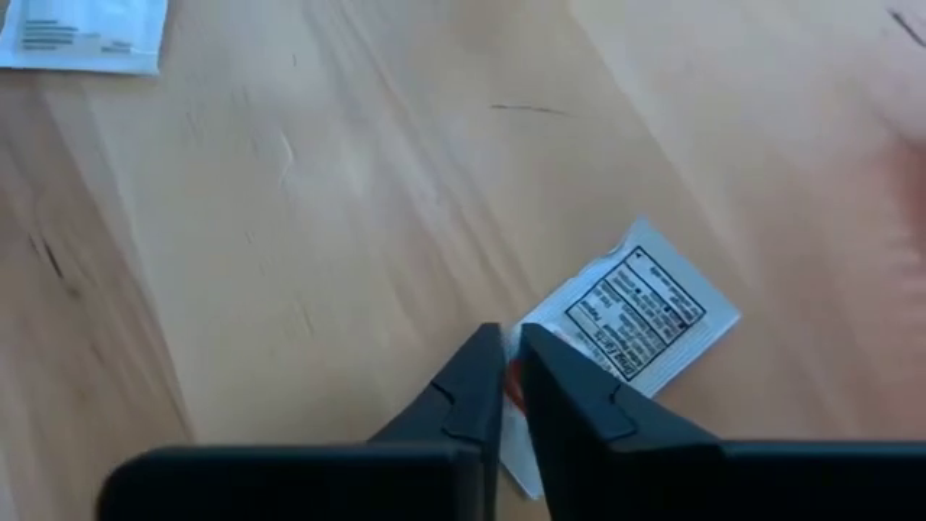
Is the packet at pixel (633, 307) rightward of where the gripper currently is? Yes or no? yes
